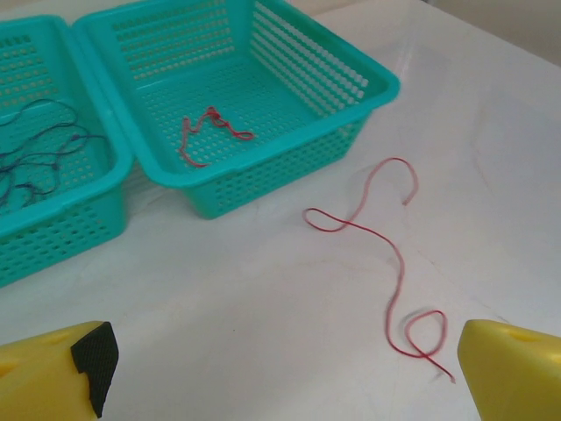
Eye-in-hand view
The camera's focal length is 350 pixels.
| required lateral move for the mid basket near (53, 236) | left |
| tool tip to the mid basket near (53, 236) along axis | 182 mm |
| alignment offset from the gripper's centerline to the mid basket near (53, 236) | left 198 mm, down 75 mm |
